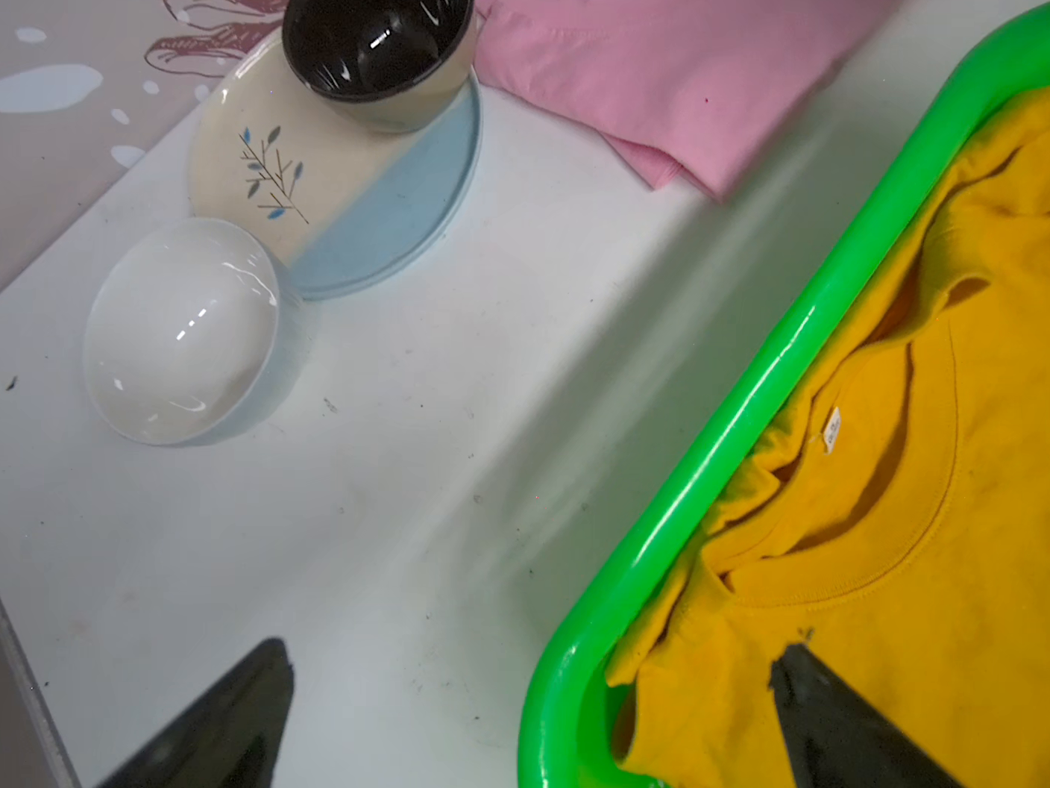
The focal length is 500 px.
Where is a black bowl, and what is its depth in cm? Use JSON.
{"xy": [383, 2], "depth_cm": 31.1}
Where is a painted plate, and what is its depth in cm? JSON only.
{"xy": [344, 195], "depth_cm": 33.3}
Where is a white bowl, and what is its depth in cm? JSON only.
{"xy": [194, 344], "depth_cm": 31.4}
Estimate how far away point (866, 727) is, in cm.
7.2
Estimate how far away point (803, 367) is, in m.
0.181
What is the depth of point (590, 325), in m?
0.292
